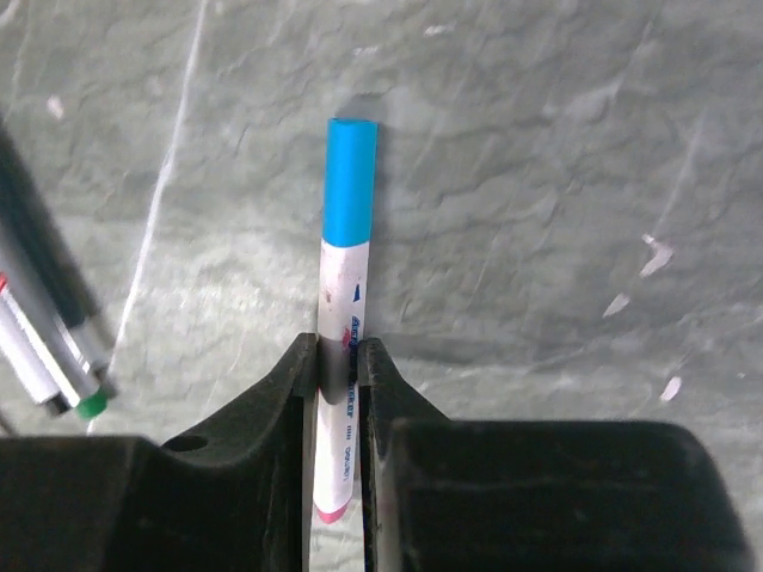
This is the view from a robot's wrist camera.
The overall length of the blue cap at (351,143) works out to 3 centimeters.
Straight-line distance, the blue cap at (351,143) to the green cap at (91,405): 12 centimeters.
The blue cap at (351,143) is roughly 1 centimeter across.
